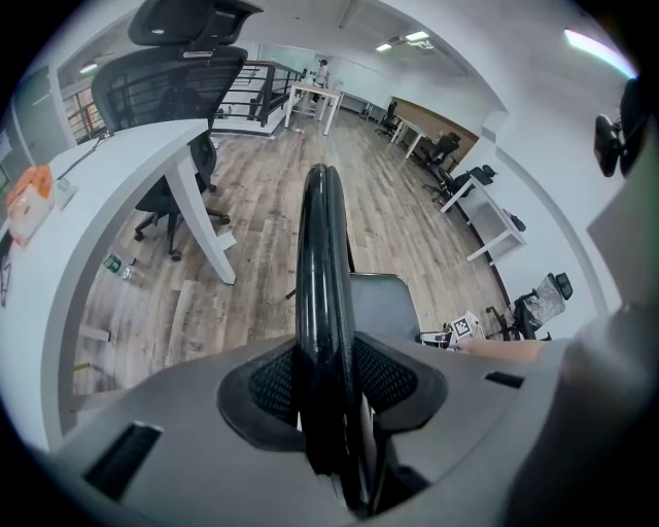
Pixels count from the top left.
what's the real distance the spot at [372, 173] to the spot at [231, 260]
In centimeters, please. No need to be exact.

~209 centimeters

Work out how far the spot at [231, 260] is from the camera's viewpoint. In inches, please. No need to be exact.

~32 inches

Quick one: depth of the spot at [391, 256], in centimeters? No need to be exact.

~126 centimeters

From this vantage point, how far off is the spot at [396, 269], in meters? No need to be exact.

~1.21 meters

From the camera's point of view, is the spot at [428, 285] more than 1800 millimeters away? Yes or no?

No

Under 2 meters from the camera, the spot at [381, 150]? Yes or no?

No

